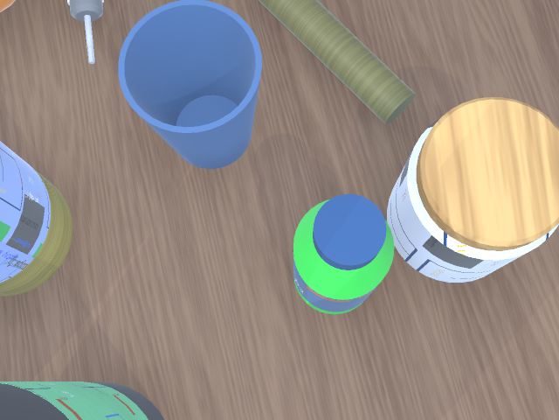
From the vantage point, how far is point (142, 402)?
38.0cm

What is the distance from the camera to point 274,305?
41.2 cm

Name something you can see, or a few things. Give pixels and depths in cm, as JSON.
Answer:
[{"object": "bottle", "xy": [341, 253], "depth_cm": 29.2}]

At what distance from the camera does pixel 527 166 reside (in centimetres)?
32.1

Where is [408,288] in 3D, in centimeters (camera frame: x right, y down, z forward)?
(7.4, 4.5, 41.3)

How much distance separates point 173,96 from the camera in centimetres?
41.9

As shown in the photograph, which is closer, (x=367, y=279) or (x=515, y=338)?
(x=367, y=279)

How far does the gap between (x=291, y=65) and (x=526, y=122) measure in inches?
6.62

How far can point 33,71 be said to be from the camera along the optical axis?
45.0 cm

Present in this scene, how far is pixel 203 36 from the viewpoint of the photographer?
1.245 feet

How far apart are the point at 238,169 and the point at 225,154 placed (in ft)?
0.101

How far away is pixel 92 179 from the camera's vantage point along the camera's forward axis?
1.418 ft

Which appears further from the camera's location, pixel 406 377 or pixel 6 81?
pixel 6 81

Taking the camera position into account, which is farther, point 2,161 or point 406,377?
point 406,377

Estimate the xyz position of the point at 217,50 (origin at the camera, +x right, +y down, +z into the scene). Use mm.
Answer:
(-34, -87, 390)

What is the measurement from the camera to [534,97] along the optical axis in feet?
1.439

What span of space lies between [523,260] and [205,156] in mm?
193

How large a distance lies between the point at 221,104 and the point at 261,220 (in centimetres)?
7.6
